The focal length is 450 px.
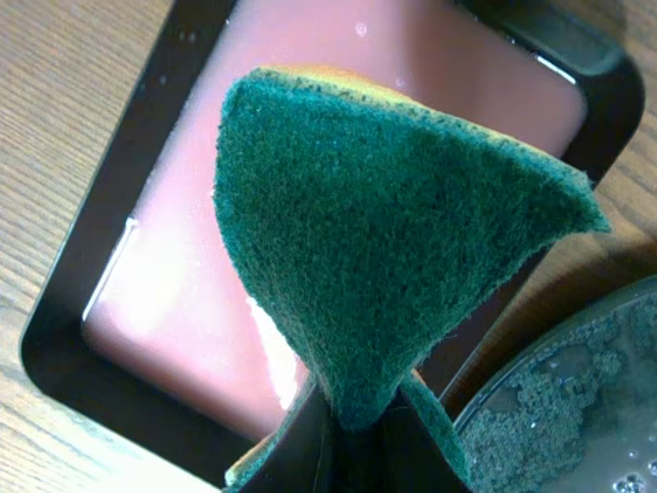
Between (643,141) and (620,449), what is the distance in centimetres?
17.2

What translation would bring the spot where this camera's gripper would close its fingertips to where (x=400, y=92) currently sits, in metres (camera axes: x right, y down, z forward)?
(0.030, -0.109, 0.121)

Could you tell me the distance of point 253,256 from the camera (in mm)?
82

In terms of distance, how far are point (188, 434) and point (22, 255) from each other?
138 mm

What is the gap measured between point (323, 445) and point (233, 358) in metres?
0.199

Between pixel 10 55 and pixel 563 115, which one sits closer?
pixel 563 115

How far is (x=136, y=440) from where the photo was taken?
230 millimetres

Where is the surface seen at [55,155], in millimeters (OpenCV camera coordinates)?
(-146, -49, 246)

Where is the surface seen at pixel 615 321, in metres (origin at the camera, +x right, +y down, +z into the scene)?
(0.152, 0.040, 0.224)

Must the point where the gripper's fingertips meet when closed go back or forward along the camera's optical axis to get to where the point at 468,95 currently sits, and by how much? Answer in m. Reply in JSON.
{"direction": "forward", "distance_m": 0.116}

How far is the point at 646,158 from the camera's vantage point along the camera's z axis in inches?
8.31

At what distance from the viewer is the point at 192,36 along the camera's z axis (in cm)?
20.3

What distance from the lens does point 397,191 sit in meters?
0.072

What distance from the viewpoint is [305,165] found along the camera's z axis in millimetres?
75

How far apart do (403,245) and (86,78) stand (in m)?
0.229

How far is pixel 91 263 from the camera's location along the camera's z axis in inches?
9.33

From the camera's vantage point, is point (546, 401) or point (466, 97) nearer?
point (466, 97)

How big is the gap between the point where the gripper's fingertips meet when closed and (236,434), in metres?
0.197

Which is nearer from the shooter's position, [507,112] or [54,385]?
[507,112]

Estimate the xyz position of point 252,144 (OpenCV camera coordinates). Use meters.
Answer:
(-0.013, -0.018, 0.079)

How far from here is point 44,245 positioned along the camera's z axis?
0.258 m

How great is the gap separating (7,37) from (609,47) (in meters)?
0.284

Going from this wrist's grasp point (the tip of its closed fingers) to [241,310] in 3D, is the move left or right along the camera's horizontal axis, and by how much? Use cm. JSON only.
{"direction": "left", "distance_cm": 5.3}

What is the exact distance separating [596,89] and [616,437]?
0.625ft

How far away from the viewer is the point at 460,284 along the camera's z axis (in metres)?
0.075

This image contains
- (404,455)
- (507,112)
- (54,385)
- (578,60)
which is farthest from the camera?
(54,385)

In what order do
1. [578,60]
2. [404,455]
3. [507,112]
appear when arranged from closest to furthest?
1. [404,455]
2. [578,60]
3. [507,112]
